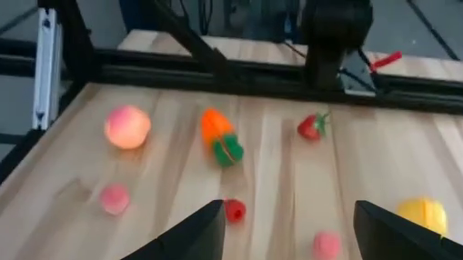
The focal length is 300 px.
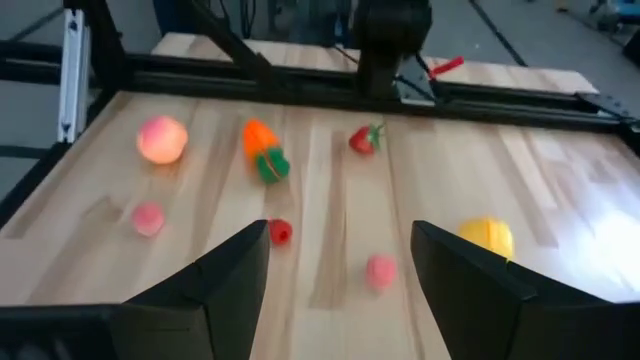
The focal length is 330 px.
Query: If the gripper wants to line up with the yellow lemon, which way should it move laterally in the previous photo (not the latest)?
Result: Right
